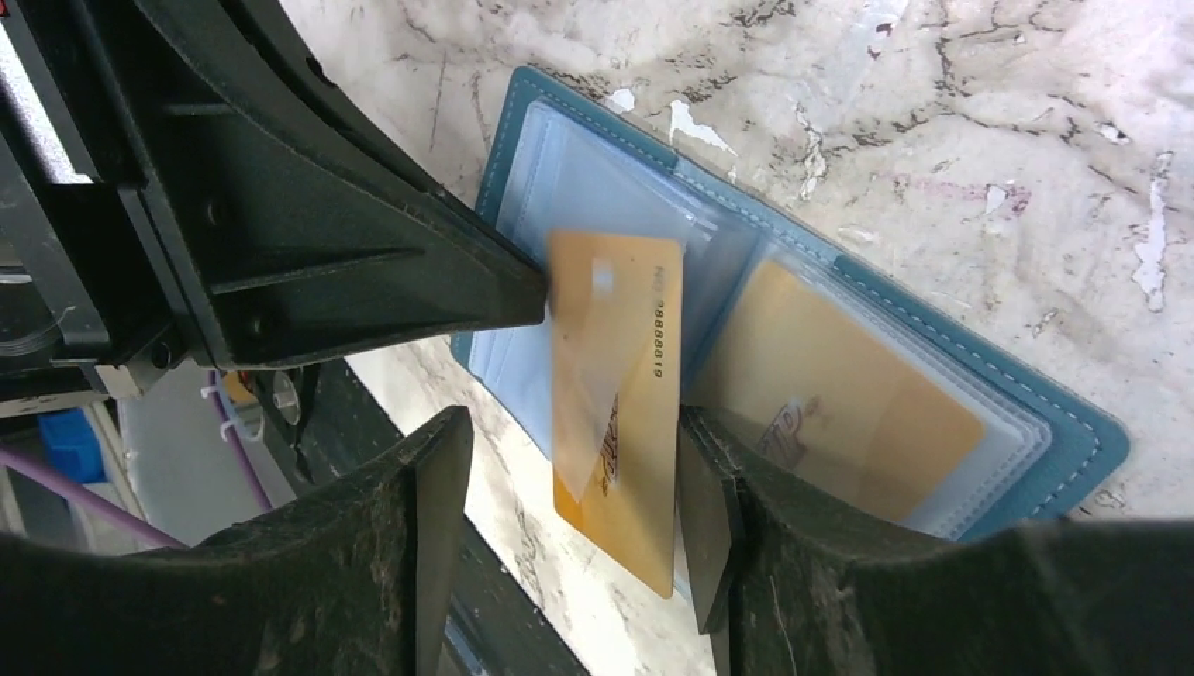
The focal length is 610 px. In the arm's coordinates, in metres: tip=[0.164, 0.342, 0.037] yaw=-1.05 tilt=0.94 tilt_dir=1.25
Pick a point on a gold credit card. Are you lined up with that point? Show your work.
Gold credit card: at (620, 409)
Going straight down, the gripper lands at: (601, 406)
Error right in the picture ≈ 0.006 m
Error up in the picture ≈ 0.001 m
Picture right, in the arm's axes = (cos(yaw), sin(yaw)) = (cos(-1.05), sin(-1.05)) = (0.498, -0.867)
Picture up, in the arm's axes = (-sin(yaw), cos(yaw)) = (0.867, 0.498)
Move = error right × picture right + error up × picture up = 0.006 × (0.498, -0.867) + 0.001 × (0.867, 0.498) = (0.004, -0.005) m
Target = tip + move = (0.164, 0.342) + (0.004, -0.005) = (0.168, 0.337) m
Distance to move = √(0.004² + (-0.005)²) = 0.006 m
Lined up (within 0.02 m)? 0.006 < 0.02, so yes
